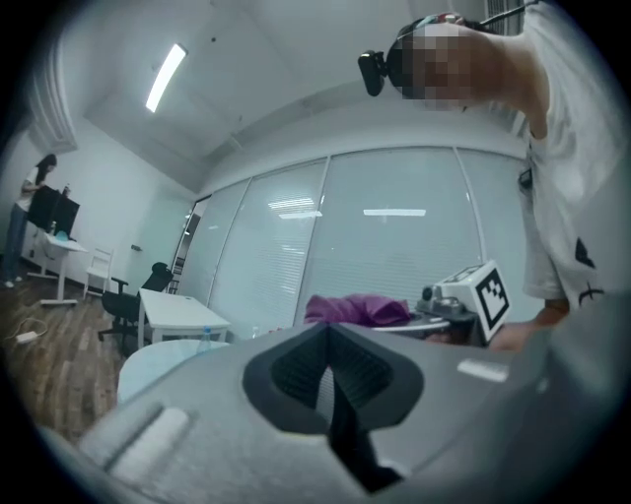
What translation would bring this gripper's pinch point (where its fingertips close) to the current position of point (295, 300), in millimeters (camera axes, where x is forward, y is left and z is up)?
(876, 181, -299)

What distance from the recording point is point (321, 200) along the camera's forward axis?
1177mm

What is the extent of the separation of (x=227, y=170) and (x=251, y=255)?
2063 millimetres

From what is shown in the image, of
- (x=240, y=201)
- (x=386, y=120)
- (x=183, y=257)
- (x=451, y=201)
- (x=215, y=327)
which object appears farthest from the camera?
(x=183, y=257)

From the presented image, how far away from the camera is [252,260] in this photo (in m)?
1.273

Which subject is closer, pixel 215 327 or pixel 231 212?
pixel 215 327

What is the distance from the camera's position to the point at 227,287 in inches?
51.41

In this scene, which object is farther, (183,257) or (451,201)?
(183,257)

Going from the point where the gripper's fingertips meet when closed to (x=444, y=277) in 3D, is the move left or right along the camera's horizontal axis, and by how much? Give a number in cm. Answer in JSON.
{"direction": "right", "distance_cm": 67.9}

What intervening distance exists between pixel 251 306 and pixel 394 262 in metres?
1.116

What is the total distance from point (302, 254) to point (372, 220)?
1.794 ft

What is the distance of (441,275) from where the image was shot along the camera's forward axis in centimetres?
69.2

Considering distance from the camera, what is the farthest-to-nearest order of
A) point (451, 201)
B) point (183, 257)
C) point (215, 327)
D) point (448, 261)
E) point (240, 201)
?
point (183, 257) → point (240, 201) → point (215, 327) → point (451, 201) → point (448, 261)

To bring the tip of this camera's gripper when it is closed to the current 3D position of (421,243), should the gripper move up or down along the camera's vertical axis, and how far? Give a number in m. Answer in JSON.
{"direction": "up", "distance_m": 0.090}

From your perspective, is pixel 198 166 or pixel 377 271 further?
pixel 198 166

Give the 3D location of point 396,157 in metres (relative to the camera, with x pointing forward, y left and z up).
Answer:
(1.033, -0.628, 0.758)

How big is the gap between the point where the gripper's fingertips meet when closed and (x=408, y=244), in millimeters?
882

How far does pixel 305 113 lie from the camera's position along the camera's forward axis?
1.753 metres

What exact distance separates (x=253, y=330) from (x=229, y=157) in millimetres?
3284

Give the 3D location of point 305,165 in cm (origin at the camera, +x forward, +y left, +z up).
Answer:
(142.2, 15.9, 87.5)

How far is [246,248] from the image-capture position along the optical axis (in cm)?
135.7

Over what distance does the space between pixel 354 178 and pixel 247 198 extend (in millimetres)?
1277

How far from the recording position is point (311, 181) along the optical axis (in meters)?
1.303

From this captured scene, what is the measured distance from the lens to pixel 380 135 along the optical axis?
3.804 feet

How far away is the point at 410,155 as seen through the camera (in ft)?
3.251

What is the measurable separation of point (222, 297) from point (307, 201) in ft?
4.112

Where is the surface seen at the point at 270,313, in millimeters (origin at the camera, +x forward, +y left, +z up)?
(1027, 371, -477)
